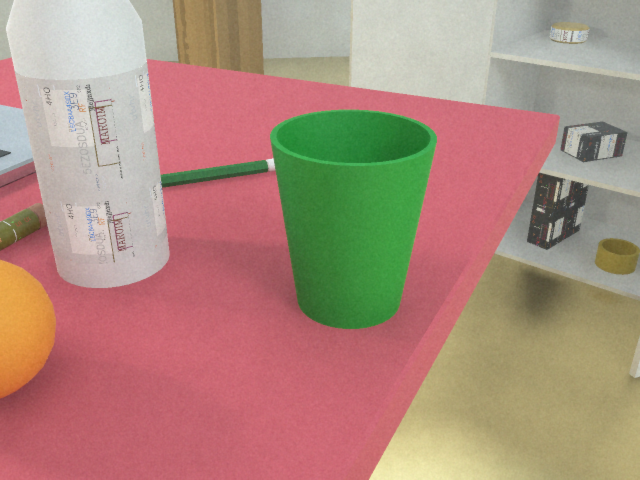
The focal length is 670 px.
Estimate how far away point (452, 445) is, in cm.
110.3
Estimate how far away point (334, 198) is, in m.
0.29
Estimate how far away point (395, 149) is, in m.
0.34
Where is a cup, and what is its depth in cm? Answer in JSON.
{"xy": [351, 209], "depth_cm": 28.8}
